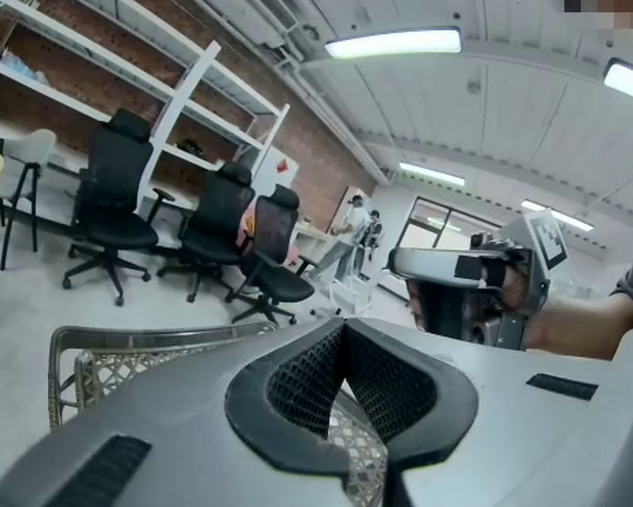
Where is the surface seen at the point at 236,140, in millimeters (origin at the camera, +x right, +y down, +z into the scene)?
(-976, -1301, 2174)

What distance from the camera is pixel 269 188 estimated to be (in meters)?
2.258

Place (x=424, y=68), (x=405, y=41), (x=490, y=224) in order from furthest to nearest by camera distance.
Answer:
1. (x=490, y=224)
2. (x=424, y=68)
3. (x=405, y=41)

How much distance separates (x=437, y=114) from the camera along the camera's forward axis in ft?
6.322

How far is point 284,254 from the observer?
1.866m

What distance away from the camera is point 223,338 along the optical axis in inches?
21.71

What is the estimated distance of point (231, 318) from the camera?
1581 mm

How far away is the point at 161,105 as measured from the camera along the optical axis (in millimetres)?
1481

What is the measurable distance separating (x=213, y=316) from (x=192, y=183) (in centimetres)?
155.7

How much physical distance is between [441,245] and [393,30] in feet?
14.120

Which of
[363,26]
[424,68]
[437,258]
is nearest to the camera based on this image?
[437,258]

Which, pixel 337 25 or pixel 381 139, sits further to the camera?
pixel 381 139

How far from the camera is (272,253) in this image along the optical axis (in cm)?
172.6

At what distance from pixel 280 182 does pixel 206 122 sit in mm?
1055

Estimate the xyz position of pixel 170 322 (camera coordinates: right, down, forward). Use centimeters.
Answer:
(-94.0, 47.1, 122.5)

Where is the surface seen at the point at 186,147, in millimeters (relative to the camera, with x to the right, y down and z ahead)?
(-1215, -911, 1589)

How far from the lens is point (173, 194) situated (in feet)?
5.754

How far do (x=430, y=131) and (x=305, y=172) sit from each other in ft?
6.701

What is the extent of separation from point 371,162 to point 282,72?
2399 millimetres

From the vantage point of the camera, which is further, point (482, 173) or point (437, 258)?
point (482, 173)

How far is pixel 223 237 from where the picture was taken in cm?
182.8

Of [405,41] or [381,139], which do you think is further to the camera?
[381,139]

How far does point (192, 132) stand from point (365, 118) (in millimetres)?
2544
